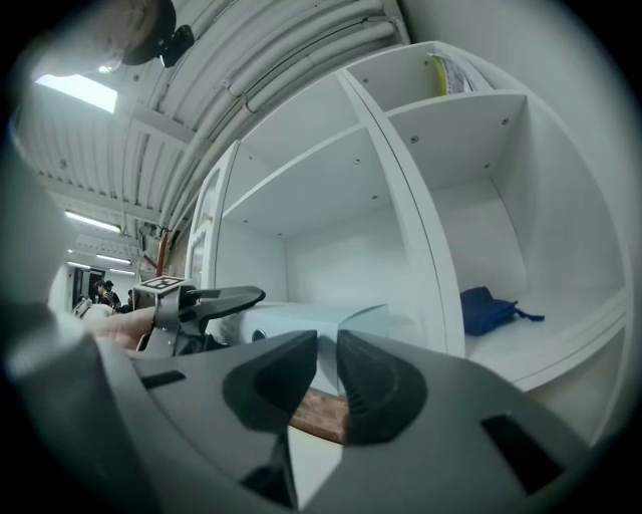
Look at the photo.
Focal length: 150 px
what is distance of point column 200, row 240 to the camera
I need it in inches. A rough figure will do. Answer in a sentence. Point column 200, row 240 has a depth from the camera of 15in.
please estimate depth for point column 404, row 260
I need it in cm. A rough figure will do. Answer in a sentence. The range from the camera to point column 404, row 260 is 33cm.
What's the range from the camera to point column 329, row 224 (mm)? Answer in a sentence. Point column 329, row 224 lies at roughly 442mm from the camera.
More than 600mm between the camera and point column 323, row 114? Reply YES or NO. NO.
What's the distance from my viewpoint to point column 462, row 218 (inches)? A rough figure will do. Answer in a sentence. The estimated depth of point column 462, row 218 from the camera is 11in.
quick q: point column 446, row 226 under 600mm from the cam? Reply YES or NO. YES.
